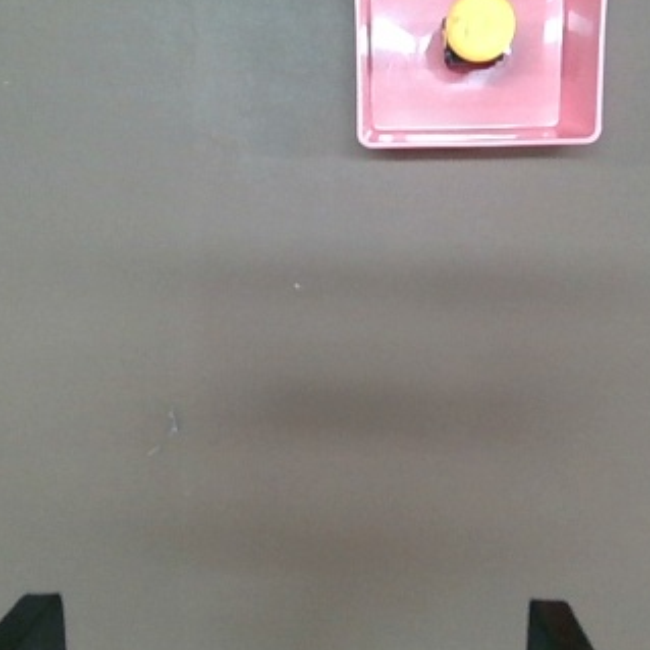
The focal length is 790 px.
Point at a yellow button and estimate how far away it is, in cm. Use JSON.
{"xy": [479, 23], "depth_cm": 43.4}
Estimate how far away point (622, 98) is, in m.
0.527
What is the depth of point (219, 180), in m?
0.543
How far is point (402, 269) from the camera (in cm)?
55.6
